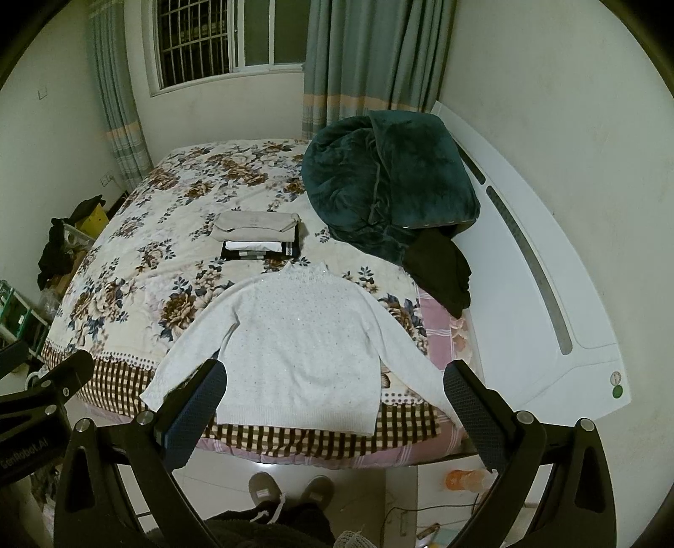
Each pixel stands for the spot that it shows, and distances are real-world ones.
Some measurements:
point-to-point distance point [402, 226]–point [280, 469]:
111cm
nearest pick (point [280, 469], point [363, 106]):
point [280, 469]
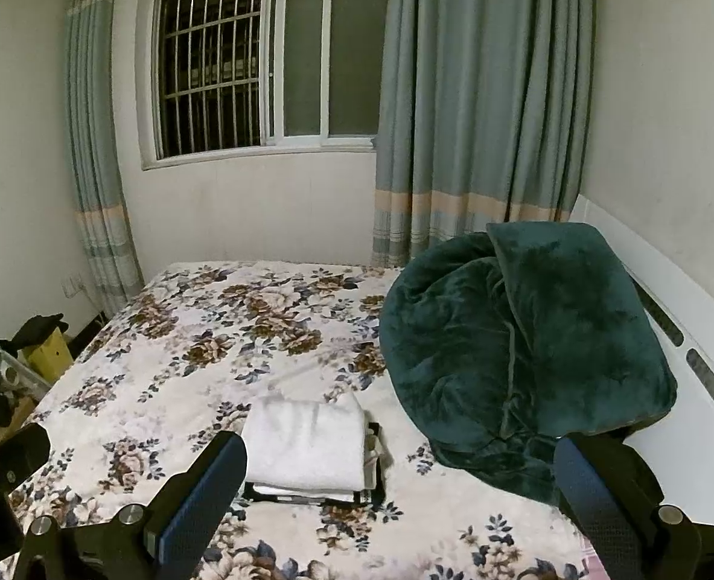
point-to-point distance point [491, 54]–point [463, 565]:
165cm
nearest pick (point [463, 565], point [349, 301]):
point [463, 565]
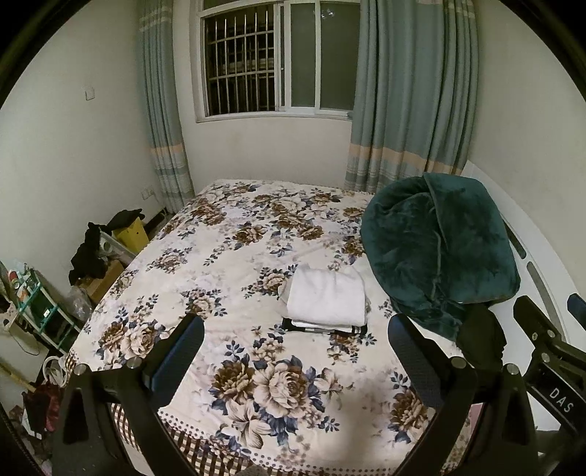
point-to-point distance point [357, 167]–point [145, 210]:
204cm
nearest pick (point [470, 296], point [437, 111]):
point [470, 296]
